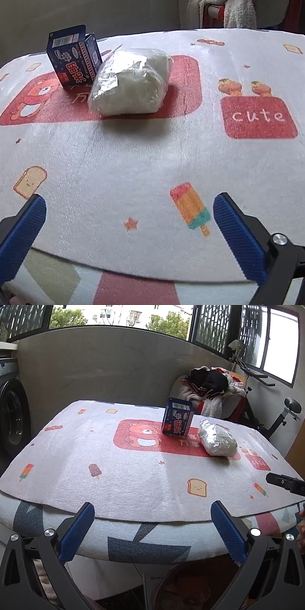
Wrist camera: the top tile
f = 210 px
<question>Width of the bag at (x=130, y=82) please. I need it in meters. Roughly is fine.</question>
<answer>approximately 0.09 meters</answer>
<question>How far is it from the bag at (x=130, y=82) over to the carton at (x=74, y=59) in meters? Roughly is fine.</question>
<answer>approximately 0.15 meters</answer>
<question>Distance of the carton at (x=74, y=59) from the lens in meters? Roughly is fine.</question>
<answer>approximately 0.33 meters</answer>
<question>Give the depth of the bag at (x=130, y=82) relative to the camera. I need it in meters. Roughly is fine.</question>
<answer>approximately 0.23 meters</answer>
